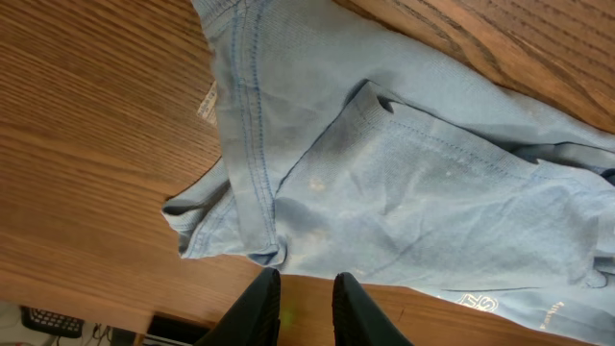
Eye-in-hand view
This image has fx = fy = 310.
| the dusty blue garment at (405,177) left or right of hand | right |
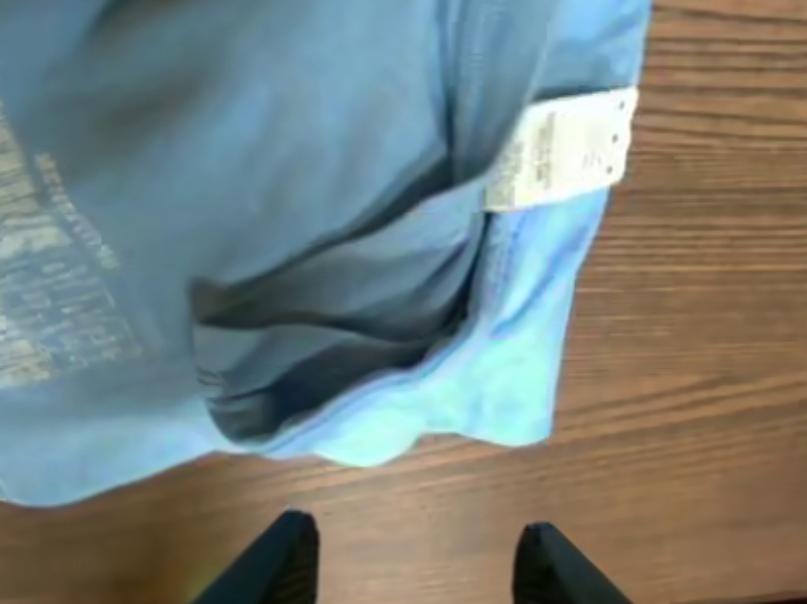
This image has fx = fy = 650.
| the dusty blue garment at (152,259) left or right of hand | left |
